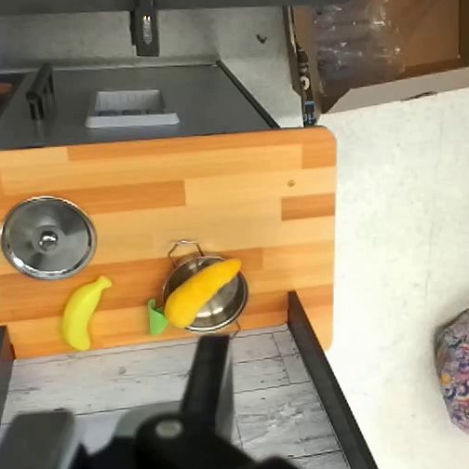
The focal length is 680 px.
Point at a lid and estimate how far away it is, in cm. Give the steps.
Pixel: (49, 237)
Opposite edges: (0, 237), (95, 237)
Apparent span = 95 − 0 = 95 px
Actual span ≈ 9.4 cm
Distance from the camera = focal length × actual span / apparent span = 680 × 9.4 / 95 = 67.3 cm
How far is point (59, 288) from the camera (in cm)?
75.2
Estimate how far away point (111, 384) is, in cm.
73.8
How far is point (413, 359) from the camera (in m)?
1.586
